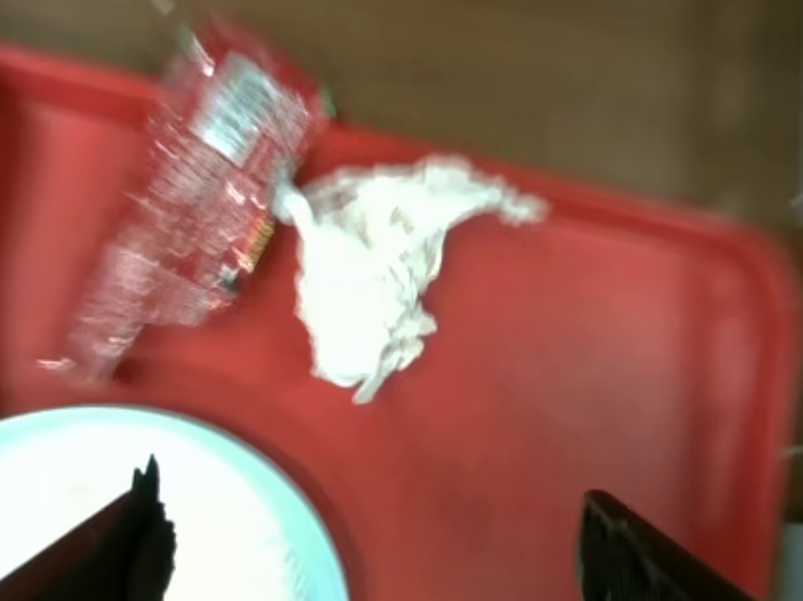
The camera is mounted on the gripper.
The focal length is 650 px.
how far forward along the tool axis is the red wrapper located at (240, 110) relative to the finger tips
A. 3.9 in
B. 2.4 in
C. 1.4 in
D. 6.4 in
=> D
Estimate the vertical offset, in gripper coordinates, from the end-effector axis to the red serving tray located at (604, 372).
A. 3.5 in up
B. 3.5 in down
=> B
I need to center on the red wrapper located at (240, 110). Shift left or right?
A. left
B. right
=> A
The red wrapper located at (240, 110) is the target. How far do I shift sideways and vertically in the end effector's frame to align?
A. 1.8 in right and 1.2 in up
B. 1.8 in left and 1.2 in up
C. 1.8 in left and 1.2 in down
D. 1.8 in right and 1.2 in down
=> B
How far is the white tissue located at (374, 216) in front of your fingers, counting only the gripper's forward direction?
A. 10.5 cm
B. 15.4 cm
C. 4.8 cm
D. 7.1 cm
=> B
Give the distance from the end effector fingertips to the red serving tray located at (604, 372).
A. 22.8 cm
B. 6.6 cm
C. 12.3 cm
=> A
